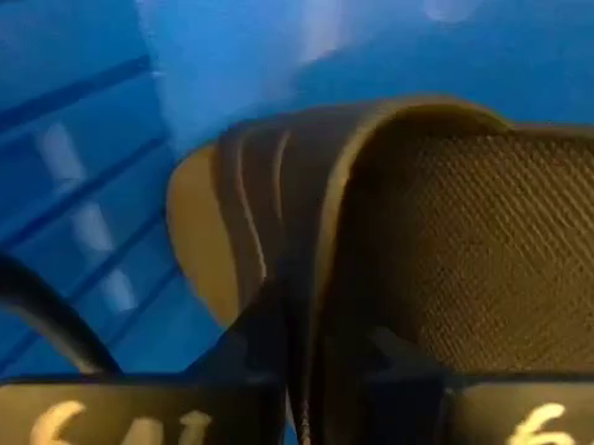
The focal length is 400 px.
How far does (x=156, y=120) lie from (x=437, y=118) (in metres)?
0.106

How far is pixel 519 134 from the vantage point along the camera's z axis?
0.108 meters

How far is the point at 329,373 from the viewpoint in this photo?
73 millimetres

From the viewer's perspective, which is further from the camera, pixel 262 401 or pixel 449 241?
pixel 449 241

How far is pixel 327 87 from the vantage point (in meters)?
0.138

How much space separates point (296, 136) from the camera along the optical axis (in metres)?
0.108

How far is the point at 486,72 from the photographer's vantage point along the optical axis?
0.122 metres

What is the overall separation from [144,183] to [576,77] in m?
0.143

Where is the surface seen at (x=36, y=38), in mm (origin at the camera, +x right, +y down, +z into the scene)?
(-73, -51, 105)

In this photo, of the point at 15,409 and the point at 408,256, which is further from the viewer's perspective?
the point at 408,256

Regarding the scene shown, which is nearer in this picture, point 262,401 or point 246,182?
point 262,401

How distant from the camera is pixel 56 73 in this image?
0.368ft

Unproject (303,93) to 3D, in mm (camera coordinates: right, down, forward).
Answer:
(2, -45, 142)

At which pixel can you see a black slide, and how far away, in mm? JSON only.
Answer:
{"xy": [456, 235], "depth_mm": 118}

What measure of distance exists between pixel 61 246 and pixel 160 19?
0.089 metres

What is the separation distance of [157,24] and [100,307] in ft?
0.347

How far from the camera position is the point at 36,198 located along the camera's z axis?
11.0cm

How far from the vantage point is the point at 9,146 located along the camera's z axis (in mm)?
101
